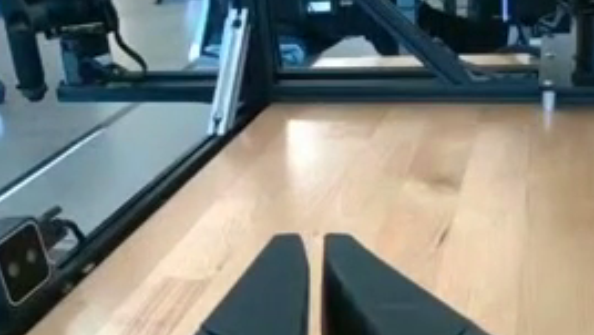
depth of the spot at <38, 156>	311.0 cm
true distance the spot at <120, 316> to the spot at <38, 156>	286.4 cm
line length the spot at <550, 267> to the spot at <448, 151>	20.4 cm
